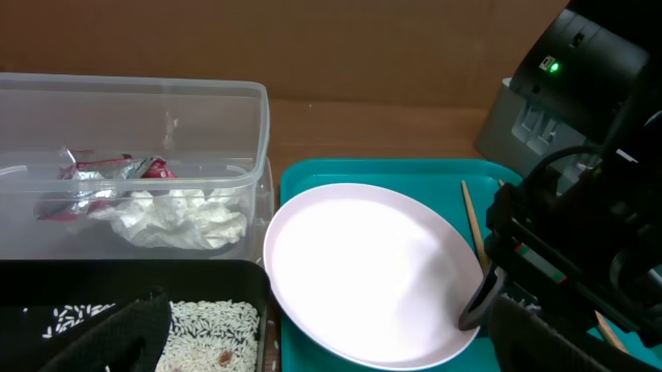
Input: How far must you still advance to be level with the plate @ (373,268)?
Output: Approximately 16.6 cm.
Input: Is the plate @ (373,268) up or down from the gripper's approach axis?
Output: Down.
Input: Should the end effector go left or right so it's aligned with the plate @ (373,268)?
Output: Right.
